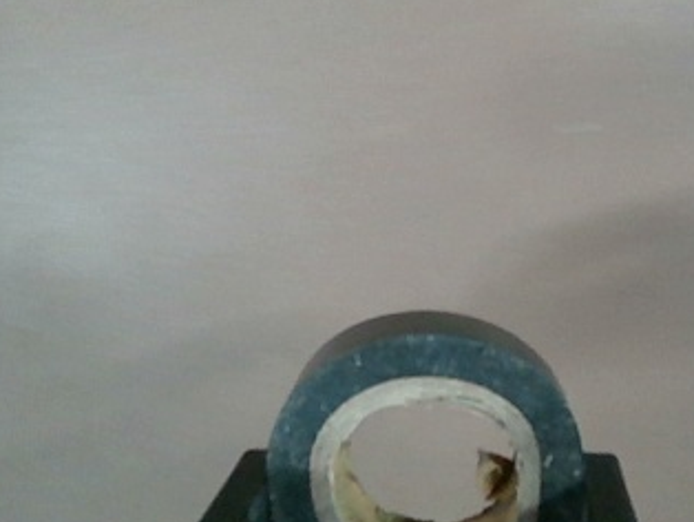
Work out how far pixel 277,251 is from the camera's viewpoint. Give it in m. 0.282 m
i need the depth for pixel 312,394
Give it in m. 0.147 m
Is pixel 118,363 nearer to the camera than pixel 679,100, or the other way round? pixel 679,100
